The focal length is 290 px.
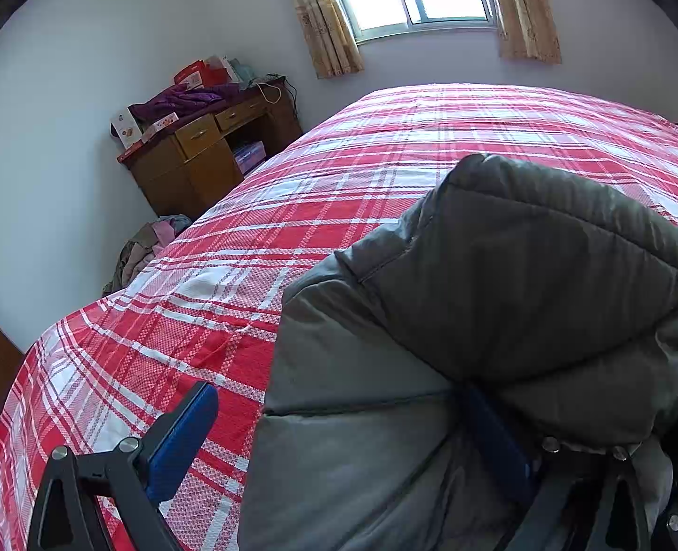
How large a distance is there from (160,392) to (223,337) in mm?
64

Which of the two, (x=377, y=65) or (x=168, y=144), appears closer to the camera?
(x=168, y=144)

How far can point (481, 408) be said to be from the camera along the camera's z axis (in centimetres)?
8.4

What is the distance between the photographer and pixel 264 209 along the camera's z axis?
0.33 metres

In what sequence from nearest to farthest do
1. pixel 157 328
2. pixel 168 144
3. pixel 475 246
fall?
pixel 475 246 → pixel 157 328 → pixel 168 144

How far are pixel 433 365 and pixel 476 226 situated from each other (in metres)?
0.06

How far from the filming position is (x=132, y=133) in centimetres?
119.0

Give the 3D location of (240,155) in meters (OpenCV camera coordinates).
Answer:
(-0.592, -0.737, 1.593)

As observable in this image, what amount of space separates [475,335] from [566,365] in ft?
0.12

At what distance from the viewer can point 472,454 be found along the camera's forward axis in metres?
0.08

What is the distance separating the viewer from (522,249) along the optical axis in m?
0.08

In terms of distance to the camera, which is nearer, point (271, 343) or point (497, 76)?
point (271, 343)

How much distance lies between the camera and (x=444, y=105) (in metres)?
0.57

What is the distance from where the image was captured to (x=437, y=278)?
3.94 inches

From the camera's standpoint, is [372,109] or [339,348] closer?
[339,348]

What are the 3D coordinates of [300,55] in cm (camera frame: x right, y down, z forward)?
(-26.7, -159.7, 163.4)

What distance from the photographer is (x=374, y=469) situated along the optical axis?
3.16 inches

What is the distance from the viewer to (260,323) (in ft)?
0.62

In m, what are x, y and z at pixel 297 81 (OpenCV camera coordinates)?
(-0.301, -1.454, 1.793)

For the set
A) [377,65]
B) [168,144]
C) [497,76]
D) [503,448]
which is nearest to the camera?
[503,448]

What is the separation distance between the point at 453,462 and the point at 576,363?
0.186 feet

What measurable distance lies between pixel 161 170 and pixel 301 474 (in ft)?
5.41

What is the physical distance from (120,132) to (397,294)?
1.85 m
